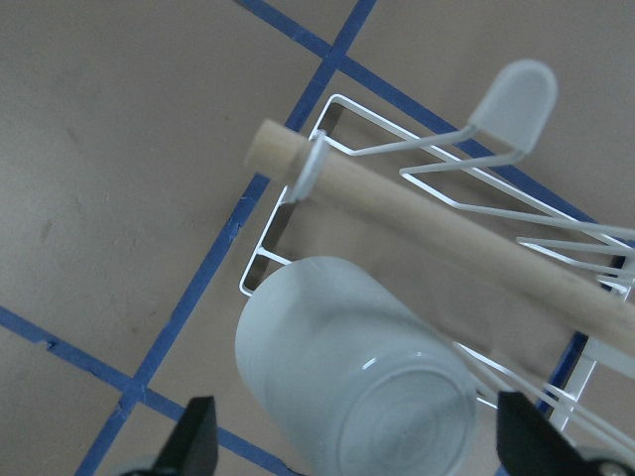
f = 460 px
You point straight at the white rack at (515, 98) after moving four centimetres to the right and ten centimetres up.
The Euclidean distance from the gripper fingertips to the grey cup at (357, 377) is three centimetres.
